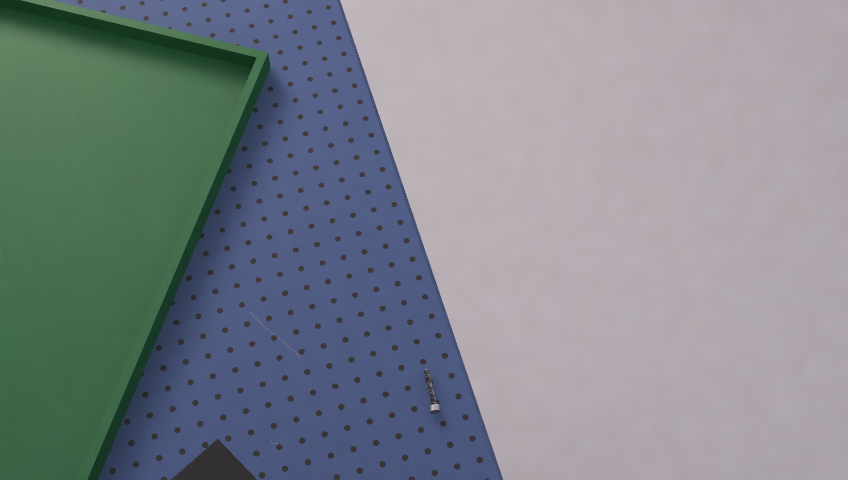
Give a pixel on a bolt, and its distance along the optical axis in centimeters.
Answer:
(434, 405), 66.3 centimeters

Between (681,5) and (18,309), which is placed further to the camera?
(681,5)

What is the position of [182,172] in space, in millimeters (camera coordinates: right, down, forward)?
(-130, -36, 729)

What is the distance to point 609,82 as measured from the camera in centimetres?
169.0

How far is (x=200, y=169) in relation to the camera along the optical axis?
0.730 metres

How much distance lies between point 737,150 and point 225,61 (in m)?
1.008

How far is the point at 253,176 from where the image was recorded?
0.731 metres

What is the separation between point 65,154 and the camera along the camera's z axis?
2.410ft

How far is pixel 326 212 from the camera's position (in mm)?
721

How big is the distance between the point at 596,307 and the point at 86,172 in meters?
0.905

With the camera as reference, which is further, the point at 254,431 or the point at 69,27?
the point at 69,27

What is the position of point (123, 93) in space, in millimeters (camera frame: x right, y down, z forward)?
(-167, -81, 753)

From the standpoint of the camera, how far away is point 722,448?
4.805 feet

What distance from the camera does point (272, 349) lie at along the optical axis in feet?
2.243

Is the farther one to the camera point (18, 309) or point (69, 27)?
point (69, 27)

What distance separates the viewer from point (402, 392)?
673 mm

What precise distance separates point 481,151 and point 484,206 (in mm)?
77

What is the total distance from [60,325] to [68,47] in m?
0.174
